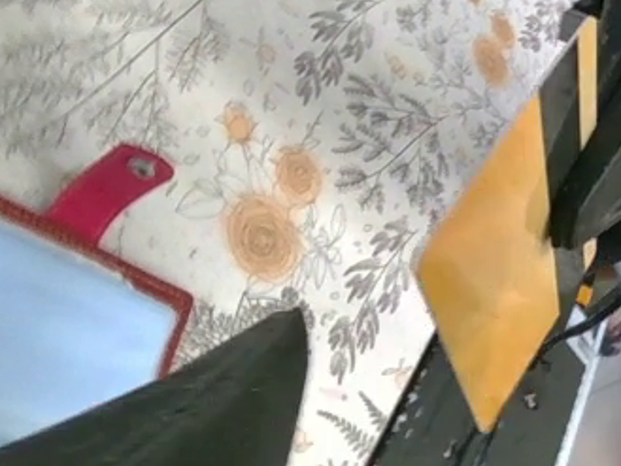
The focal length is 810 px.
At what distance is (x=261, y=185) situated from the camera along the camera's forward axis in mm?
395

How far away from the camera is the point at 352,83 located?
1.503 feet

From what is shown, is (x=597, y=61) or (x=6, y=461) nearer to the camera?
(x=6, y=461)

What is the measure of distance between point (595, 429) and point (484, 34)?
28.8 centimetres

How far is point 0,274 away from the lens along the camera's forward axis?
12.06 inches

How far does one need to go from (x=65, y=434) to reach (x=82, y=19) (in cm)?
29.1

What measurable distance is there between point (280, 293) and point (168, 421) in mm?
288

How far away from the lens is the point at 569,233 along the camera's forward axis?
15.3 cm

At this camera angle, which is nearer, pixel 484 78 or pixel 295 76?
pixel 295 76

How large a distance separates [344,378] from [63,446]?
31.0 centimetres

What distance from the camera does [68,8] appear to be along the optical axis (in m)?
0.355

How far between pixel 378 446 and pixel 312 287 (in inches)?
3.33

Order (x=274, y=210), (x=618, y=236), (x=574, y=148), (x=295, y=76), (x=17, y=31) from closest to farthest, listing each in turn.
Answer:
(x=574, y=148) → (x=17, y=31) → (x=274, y=210) → (x=295, y=76) → (x=618, y=236)

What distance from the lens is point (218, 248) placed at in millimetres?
370

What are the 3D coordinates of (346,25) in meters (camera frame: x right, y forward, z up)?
(0.022, 0.469, 0.118)

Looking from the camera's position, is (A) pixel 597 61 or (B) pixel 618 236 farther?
(B) pixel 618 236

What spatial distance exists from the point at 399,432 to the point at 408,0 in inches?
10.75

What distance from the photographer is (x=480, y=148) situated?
0.526 meters

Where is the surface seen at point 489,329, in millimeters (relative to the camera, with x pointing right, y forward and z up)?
(33, 148, -18)

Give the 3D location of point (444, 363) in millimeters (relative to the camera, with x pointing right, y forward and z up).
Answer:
(74, 441, -71)

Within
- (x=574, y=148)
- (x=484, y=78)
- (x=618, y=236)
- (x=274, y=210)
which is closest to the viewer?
(x=574, y=148)

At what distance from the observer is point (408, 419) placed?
1.357 feet

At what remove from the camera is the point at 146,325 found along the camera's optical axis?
0.336 m
